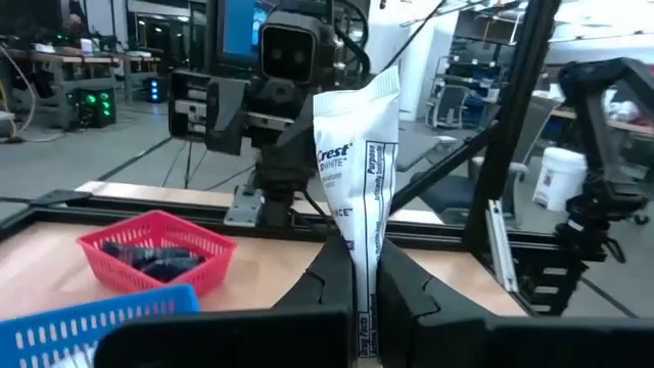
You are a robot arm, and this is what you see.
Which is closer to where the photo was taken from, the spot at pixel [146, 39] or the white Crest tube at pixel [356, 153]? The white Crest tube at pixel [356, 153].
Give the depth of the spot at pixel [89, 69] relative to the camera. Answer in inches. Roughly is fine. Somewhere near 168 inches.
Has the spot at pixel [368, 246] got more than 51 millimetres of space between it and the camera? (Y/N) Y.
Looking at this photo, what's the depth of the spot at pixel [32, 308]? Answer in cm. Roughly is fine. Roughly 35 centimetres from the viewpoint.
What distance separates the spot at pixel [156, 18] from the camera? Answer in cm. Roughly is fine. Estimated at 480 centimetres.
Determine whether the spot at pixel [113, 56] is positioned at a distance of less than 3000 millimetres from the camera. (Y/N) N.
